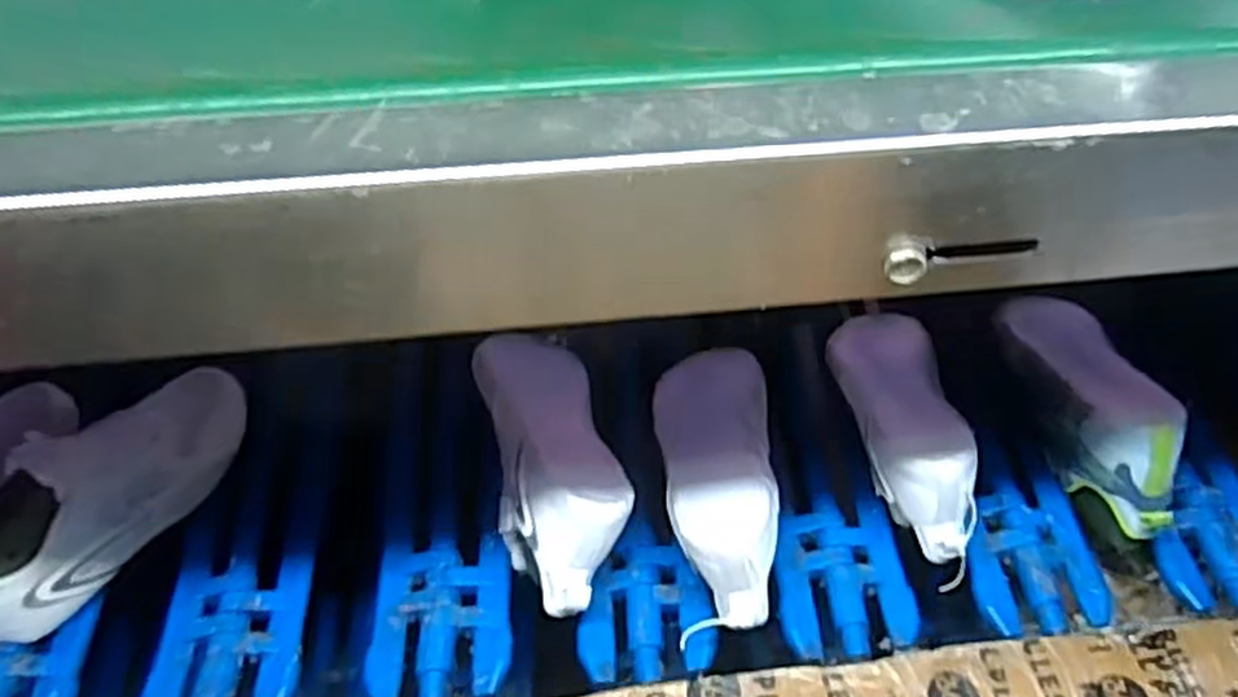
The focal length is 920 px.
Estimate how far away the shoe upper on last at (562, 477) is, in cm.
65.4
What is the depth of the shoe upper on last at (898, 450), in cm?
67.8
